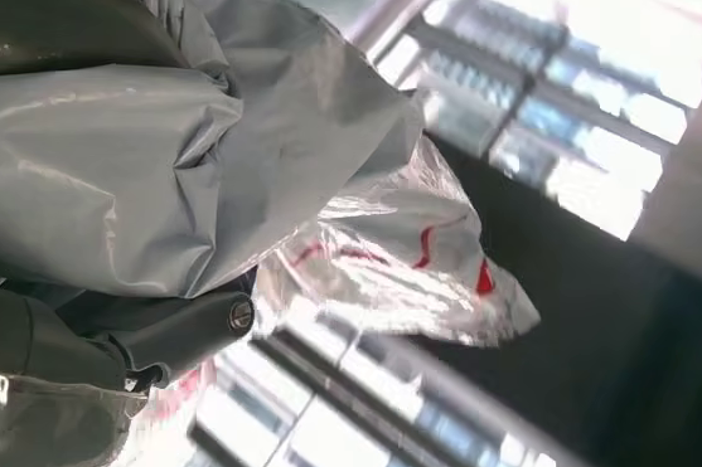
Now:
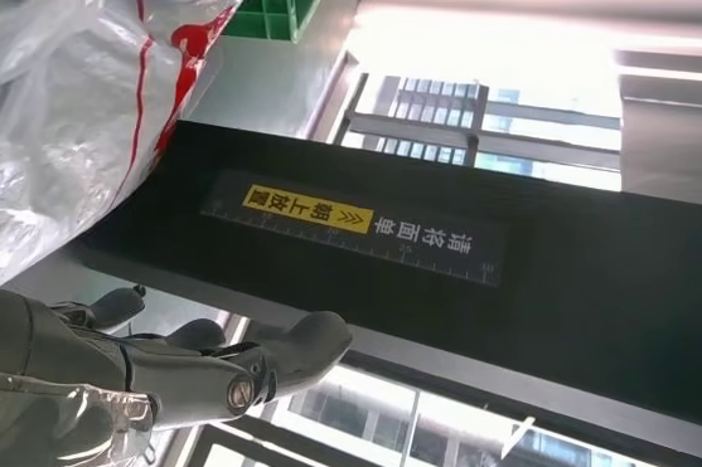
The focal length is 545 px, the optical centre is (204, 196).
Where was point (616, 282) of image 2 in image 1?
[547, 305]
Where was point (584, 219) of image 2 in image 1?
[548, 237]
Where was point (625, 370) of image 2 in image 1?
[512, 383]
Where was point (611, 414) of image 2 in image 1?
[484, 412]
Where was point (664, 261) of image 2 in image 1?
[600, 300]
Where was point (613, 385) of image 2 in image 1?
[495, 392]
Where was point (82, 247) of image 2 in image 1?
hidden
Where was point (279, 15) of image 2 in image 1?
out of view
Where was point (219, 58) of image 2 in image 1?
out of view
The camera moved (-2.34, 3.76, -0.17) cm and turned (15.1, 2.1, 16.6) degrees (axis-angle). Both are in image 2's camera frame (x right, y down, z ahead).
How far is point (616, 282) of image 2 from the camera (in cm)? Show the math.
In image 1: (547, 305)
Lens distortion: small
Corrected for the turn = (547, 305) rotated by (-15.1, -2.1, -16.6) degrees = (580, 350)
Parallax in y = 350 - 282 = 68 px
Pixels from centre = 350 - 196 = 154 px
Depth = (focal length * move down - pixels from centre * move ahead) / parallax = (545 * 3.76 - 154 * (-0.17)) / 68 = (2049.2 - (-26.18)) / 68 = 2075.38 / 68 = 30.5 cm
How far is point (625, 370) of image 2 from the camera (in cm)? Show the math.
In image 1: (512, 383)
Lens distortion: small
Corrected for the turn = (512, 383) rotated by (-15.1, -2.1, -16.6) degrees = (584, 446)
Parallax in y = 446 - 370 = 76 px
Pixels from centre = 446 - 196 = 250 px
Depth = (focal length * move down - pixels from centre * move ahead) / parallax = (545 * 3.76 - 250 * (-0.17)) / 76 = (2049.2 - (-42.5)) / 76 = 2091.7 / 76 = 27.5 cm
